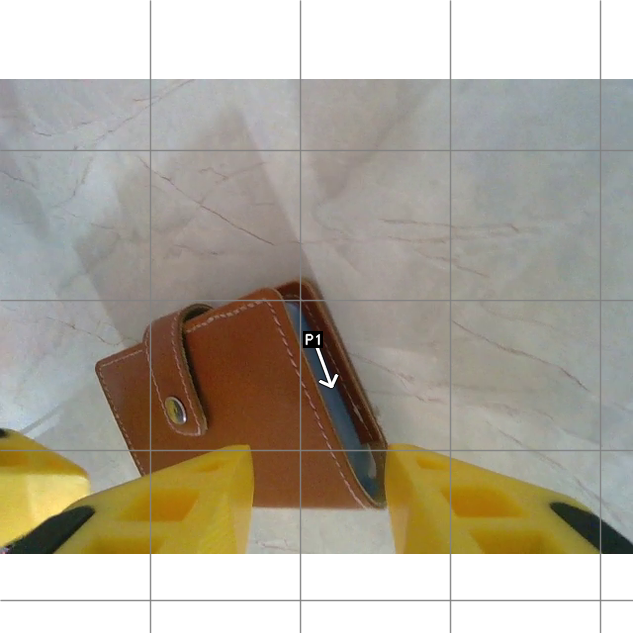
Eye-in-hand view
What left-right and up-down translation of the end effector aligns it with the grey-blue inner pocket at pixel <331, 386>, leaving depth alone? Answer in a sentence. Relative to where the gripper currently aims, the grey-blue inner pocket at pixel <331, 386> lies 0.4 cm right and 0.3 cm up.
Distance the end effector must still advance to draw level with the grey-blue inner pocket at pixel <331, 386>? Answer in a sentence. The along-axis distance from the fingertips to the grey-blue inner pocket at pixel <331, 386> works out to 2.7 cm.
